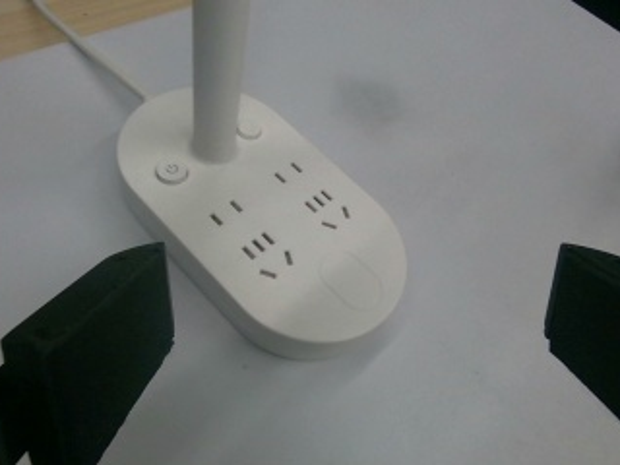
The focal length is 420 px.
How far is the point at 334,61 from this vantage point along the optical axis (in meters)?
0.34

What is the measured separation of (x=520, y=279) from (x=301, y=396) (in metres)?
0.16

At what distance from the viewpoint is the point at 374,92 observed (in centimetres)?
33.5

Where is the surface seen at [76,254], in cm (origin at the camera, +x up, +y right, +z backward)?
(-1.1, -11.9, -21.7)

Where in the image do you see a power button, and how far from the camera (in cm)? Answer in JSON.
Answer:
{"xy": [171, 173], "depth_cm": 21.4}

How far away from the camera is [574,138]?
0.36 meters

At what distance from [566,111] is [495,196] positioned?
0.505 ft

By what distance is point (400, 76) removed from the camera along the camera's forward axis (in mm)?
353

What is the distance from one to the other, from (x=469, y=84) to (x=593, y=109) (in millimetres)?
132

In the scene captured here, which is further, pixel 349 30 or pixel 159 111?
pixel 349 30

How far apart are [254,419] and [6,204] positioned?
0.17m

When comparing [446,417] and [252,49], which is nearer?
[446,417]

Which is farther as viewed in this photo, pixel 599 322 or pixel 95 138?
pixel 95 138

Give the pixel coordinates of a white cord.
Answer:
[97,59]

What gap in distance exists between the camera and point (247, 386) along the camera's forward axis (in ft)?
0.67

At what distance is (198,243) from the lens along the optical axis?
0.658 feet

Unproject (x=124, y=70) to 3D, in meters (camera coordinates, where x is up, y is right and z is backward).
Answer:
(0.110, -0.126, -0.288)

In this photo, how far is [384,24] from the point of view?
388 mm

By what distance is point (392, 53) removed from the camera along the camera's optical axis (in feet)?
1.21
